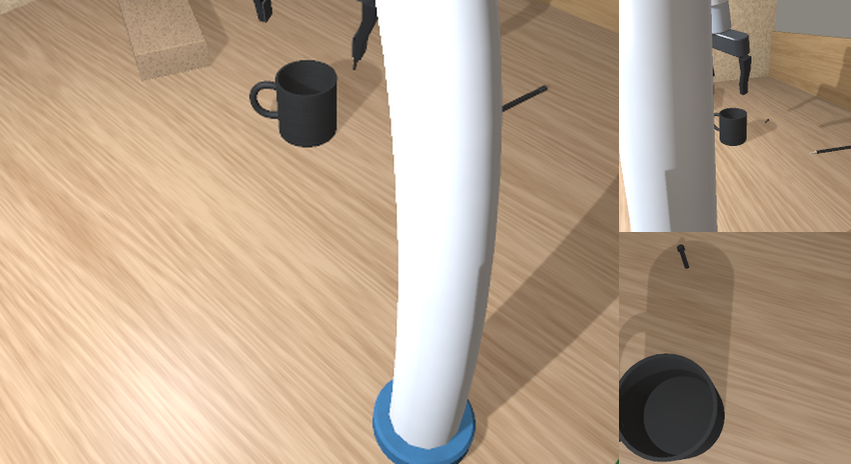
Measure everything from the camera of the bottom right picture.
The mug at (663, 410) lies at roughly 35.1 centimeters from the camera.
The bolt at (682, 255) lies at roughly 38.7 centimeters from the camera.
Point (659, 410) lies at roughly 35.1 centimeters from the camera.
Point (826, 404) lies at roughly 35.1 centimeters from the camera.
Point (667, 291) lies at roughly 38.5 centimeters from the camera.
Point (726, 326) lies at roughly 37.3 centimeters from the camera.
